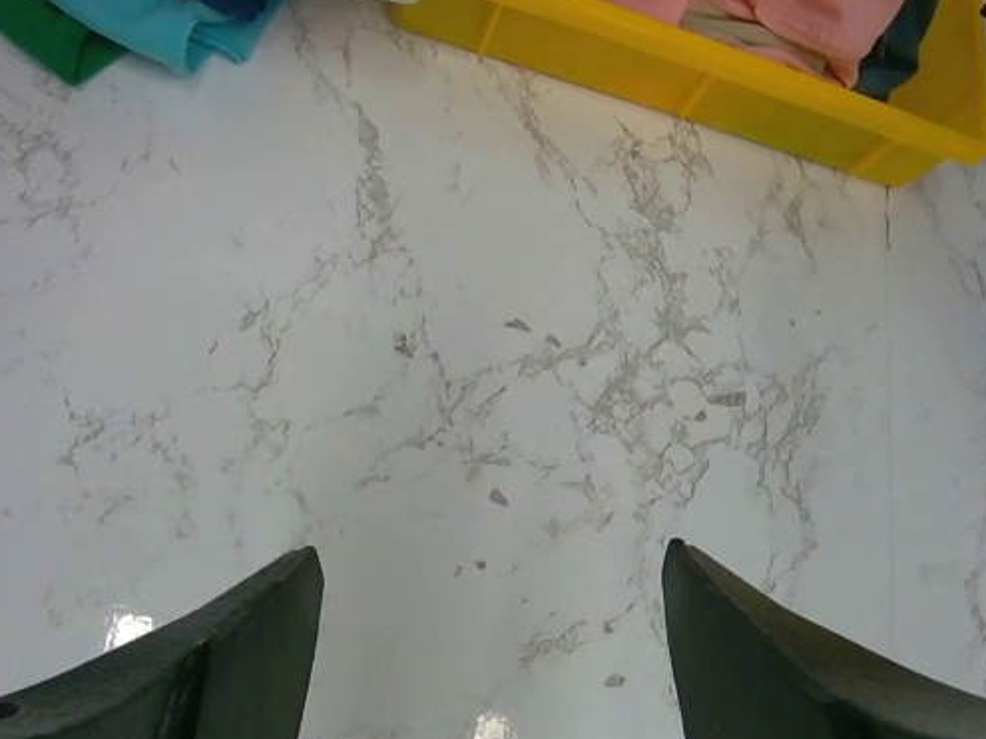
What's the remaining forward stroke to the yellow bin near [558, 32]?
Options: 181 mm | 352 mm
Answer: 352 mm
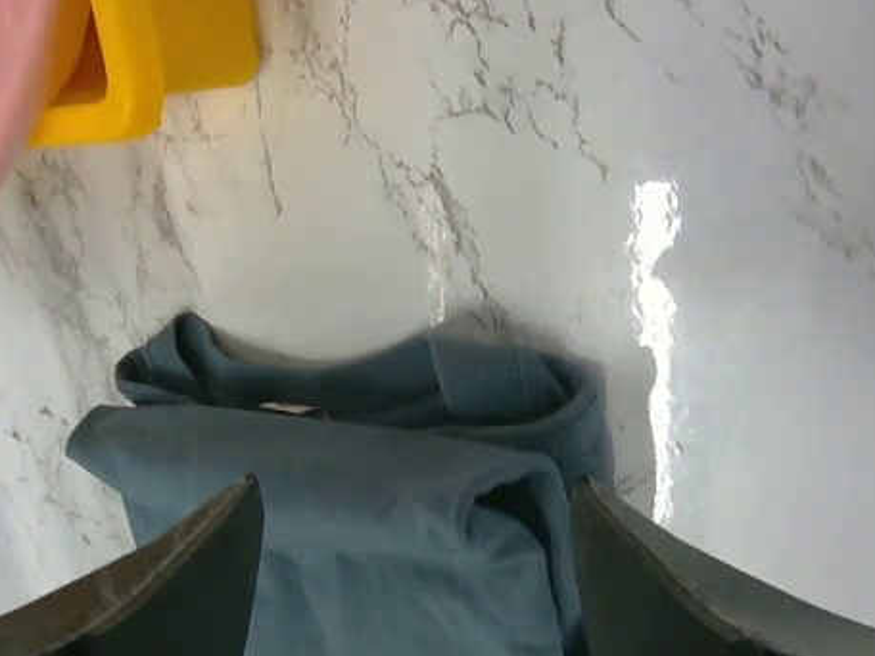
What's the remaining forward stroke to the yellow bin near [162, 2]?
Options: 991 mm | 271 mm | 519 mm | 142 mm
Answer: 142 mm
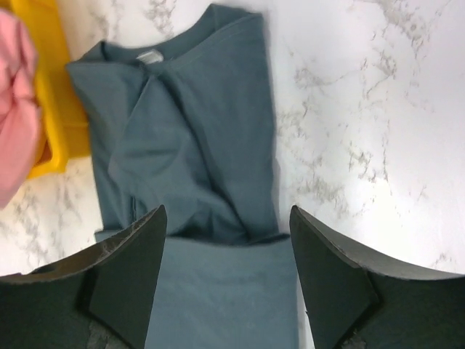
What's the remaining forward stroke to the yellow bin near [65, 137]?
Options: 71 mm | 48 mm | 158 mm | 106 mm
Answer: 158 mm
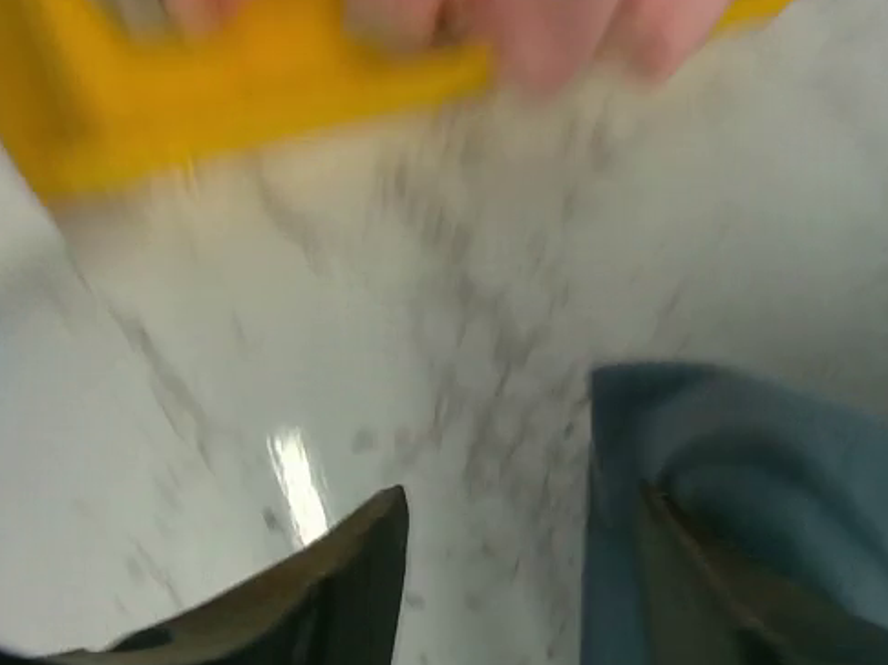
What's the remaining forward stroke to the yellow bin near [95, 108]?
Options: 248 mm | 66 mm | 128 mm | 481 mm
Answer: 248 mm
